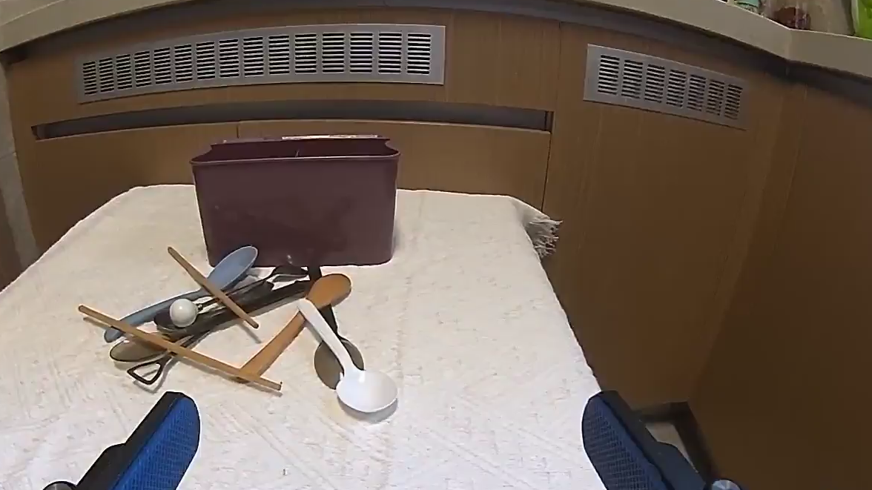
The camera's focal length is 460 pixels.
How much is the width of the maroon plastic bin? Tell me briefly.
18 centimeters or so.
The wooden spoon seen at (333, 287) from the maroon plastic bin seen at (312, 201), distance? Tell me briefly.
That's roughly 8 centimeters.
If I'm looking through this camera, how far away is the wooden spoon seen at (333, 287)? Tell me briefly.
The camera is 38 centimeters from the wooden spoon seen at (333, 287).
